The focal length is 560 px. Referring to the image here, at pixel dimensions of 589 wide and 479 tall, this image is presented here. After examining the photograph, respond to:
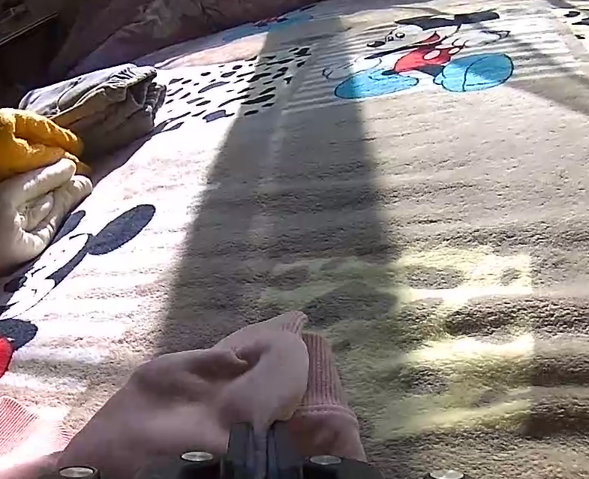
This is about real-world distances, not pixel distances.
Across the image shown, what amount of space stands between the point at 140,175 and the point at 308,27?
53.5 cm

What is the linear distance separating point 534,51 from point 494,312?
15.94 inches

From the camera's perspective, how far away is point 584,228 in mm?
272

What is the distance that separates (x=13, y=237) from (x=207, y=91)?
15.58 inches

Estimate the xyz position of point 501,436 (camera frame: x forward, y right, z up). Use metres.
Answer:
(0.188, 0.078, -0.071)

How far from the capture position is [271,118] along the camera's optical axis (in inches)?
21.82

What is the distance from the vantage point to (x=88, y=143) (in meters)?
0.639

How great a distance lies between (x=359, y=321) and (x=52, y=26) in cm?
183.1

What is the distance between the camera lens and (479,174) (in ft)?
1.126

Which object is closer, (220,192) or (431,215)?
(431,215)

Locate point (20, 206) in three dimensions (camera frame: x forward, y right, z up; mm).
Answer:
(463, -246, 35)

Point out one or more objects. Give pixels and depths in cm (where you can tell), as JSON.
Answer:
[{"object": "plush cartoon-print blanket", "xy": [491, 244], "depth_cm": 28.4}, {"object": "soft pink fleece garment", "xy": [206, 387]}]

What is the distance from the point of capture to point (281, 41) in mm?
891

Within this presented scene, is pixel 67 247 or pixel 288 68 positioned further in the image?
pixel 288 68

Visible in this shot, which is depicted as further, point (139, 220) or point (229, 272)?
point (139, 220)

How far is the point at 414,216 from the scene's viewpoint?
0.325 m

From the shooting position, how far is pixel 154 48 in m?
1.279

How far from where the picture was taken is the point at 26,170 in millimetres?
488
